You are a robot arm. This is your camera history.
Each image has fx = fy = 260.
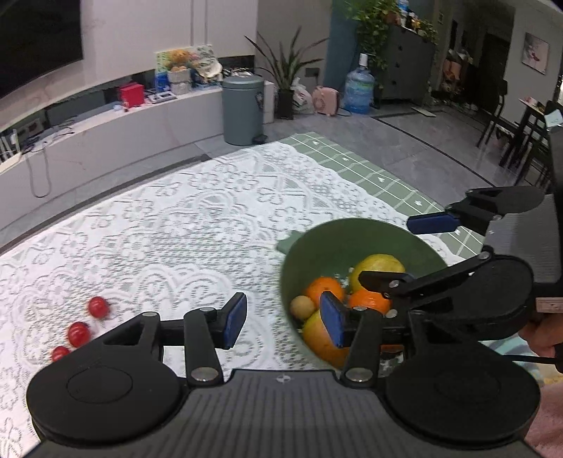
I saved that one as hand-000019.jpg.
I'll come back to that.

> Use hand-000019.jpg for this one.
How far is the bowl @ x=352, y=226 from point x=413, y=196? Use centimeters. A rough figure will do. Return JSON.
{"estimate_cm": 28}
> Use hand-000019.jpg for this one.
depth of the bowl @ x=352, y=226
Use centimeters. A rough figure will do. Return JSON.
{"estimate_cm": 31}
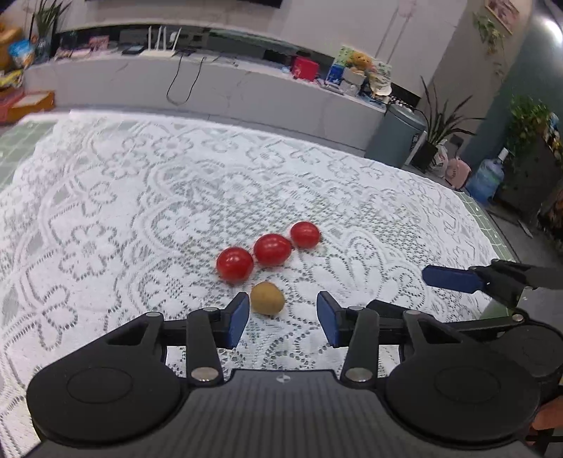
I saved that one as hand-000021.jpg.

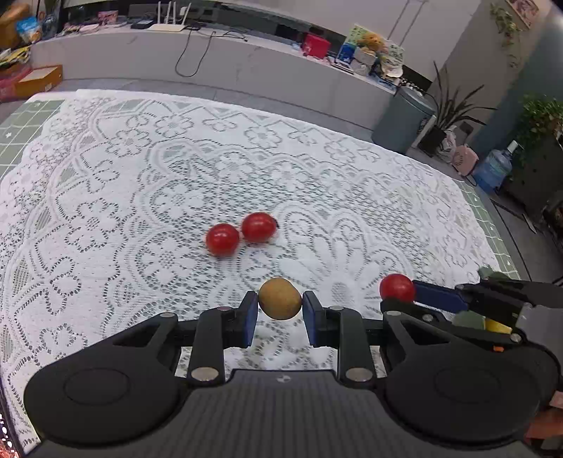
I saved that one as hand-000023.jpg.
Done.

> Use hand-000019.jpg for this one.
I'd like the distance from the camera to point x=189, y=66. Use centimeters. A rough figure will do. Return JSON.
{"estimate_cm": 133}
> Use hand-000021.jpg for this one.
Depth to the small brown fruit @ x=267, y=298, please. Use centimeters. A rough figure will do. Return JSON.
{"estimate_cm": 20}
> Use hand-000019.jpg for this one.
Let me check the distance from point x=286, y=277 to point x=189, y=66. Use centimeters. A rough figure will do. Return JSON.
{"estimate_cm": 166}
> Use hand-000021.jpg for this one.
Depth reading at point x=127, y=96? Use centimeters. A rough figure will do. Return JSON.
{"estimate_cm": 114}
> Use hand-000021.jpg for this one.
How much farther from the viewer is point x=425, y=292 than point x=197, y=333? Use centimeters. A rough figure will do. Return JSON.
{"estimate_cm": 21}
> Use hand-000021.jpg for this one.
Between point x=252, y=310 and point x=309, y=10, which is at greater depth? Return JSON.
{"estimate": "point x=309, y=10"}
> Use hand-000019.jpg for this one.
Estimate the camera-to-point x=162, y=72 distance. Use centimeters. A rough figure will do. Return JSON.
{"estimate_cm": 129}
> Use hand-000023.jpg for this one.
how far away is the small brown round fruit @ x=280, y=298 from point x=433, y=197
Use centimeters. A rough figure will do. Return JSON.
{"estimate_cm": 46}
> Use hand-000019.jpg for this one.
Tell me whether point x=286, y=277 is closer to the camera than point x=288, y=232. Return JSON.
{"estimate": true}
